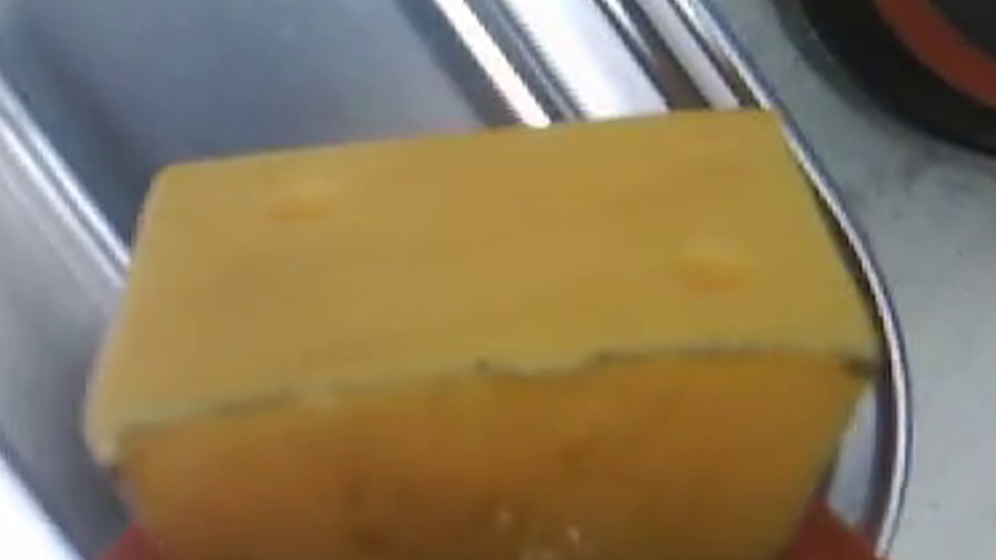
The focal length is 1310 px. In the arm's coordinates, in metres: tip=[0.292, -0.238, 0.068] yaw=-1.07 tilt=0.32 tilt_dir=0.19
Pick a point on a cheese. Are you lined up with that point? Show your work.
Cheese: at (499, 365)
Spot straight below the gripper: (485, 522)
Gap right in the image ~ -0.004 m
Gap up in the image ~ 0.023 m
Image right, in the arm's axes = (cos(yaw), sin(yaw)) = (cos(-1.07), sin(-1.07)) = (0.480, -0.877)
Image up, in the arm's axes = (-sin(yaw), cos(yaw)) = (0.877, 0.480)
Move = gap right * image right + gap up * image up = -0.004 * (0.480, -0.877) + 0.023 * (0.877, 0.480) = (0.018, 0.015) m
Target = tip + move = (0.292, -0.238) + (0.018, 0.015) = (0.310, -0.223) m
Length of the move = sqrt(0.018**2 + 0.015**2) = 0.023 m
Lined up (within 0.02 m)? 0.023 >= 0.02, so no
